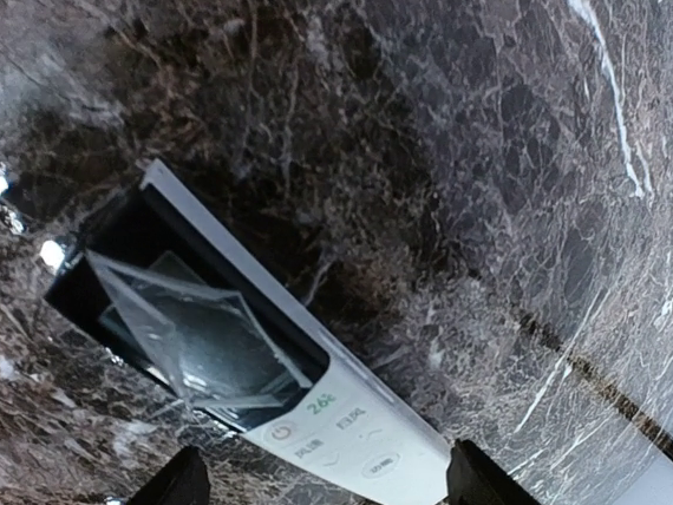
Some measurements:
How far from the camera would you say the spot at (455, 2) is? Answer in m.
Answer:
0.083
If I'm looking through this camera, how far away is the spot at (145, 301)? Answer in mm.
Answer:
62
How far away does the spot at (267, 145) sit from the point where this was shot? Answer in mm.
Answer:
84
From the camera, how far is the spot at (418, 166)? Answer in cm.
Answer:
9.9
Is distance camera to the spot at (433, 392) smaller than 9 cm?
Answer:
no
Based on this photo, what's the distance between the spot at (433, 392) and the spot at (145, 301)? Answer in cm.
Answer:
11.3
